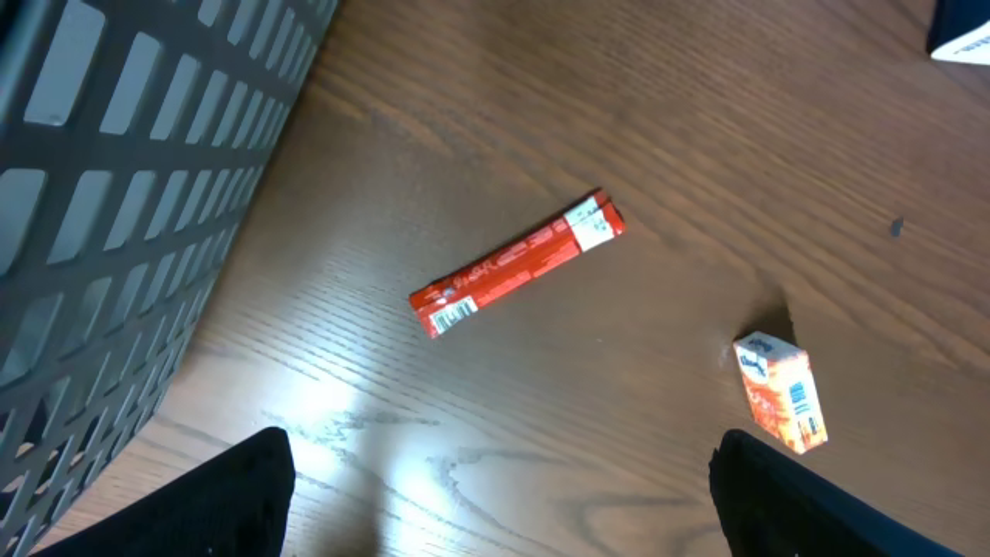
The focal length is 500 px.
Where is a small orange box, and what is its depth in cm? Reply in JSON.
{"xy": [780, 392], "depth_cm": 34.5}
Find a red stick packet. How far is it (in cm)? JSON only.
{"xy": [515, 265], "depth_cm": 35.0}
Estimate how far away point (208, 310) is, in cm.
34.4
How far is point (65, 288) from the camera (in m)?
0.136
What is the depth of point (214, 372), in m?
0.351
